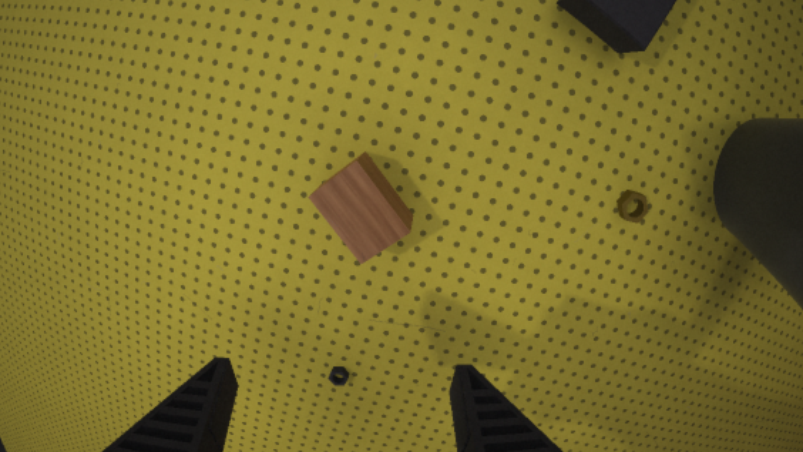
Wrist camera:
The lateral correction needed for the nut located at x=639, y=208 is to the right.
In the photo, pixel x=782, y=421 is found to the right of the gripper.
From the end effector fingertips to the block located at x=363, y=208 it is 71 millimeters.
